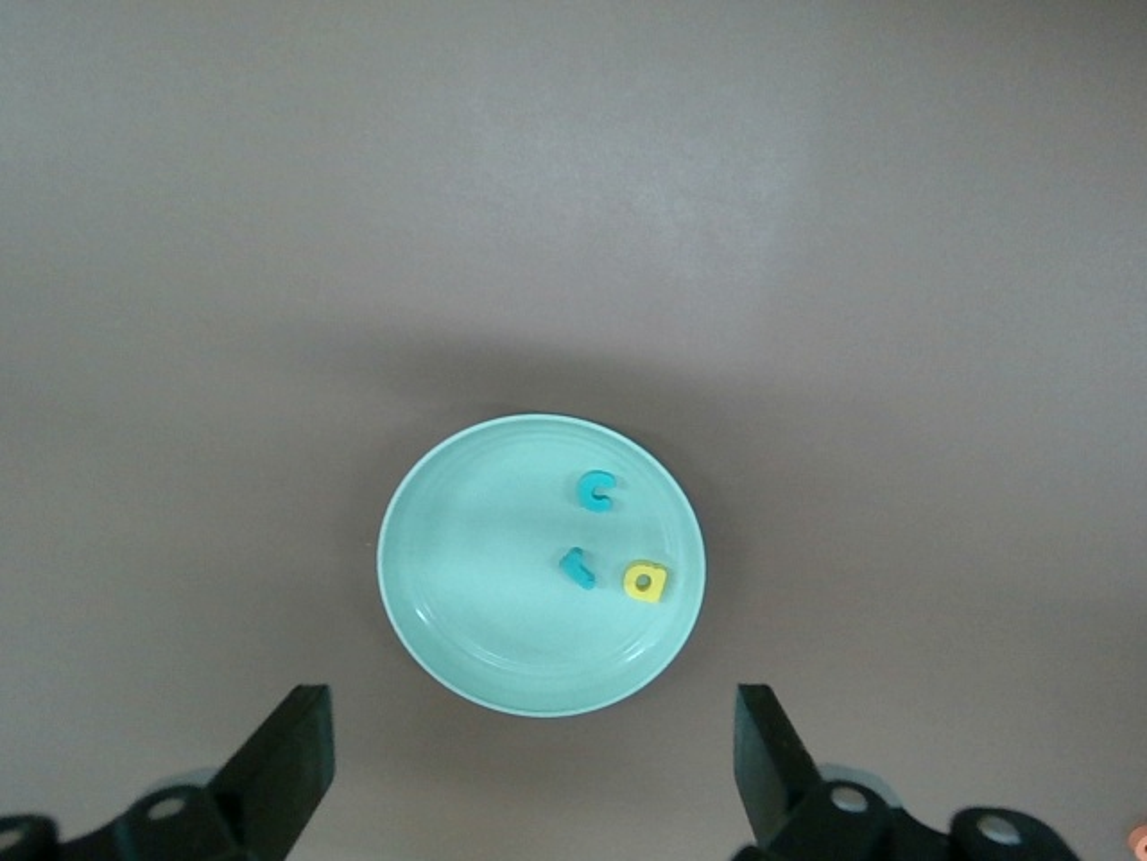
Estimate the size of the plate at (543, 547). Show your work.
Physical span ≈ 19.6 cm
Edge pixels: (379, 565), (703, 565)
Span in the image = 703 - 379 = 324 px
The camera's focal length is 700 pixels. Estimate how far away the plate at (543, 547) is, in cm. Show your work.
Distance from the camera = focal length · physical span / span in the image = 700 · 19.6 / 324 = 42.3 cm
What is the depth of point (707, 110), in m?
0.379
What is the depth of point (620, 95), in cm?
37.8
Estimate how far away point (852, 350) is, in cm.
40.8
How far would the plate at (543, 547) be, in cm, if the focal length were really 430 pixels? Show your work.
Distance from the camera = focal length · physical span / span in the image = 430 · 19.6 / 324 = 26.0 cm
